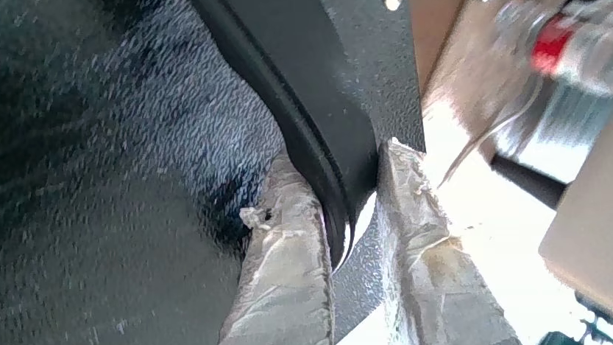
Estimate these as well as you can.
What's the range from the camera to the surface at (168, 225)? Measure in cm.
approx. 41 cm
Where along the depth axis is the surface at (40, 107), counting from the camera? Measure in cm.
approx. 30 cm
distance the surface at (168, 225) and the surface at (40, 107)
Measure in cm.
approx. 15 cm
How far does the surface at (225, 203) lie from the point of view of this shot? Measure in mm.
approx. 442 mm
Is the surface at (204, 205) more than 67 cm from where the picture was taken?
no
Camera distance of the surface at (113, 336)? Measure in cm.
approx. 41 cm
